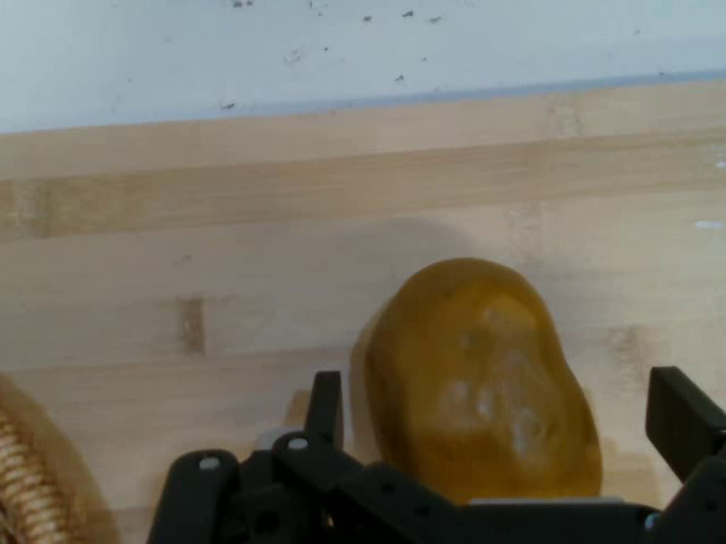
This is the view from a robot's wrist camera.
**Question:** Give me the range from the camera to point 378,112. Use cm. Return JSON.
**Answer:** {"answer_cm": 27.3}

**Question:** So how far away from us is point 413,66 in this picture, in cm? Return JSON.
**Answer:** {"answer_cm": 29.8}

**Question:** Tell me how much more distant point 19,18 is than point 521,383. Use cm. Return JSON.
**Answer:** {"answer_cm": 11.5}

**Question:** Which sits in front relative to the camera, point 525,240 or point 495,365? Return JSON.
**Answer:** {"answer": "point 495,365"}

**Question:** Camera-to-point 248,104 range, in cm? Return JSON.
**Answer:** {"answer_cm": 29.3}

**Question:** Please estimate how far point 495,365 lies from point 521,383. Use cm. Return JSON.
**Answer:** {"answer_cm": 0.8}

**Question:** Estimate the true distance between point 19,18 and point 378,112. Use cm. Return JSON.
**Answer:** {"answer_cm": 16.6}

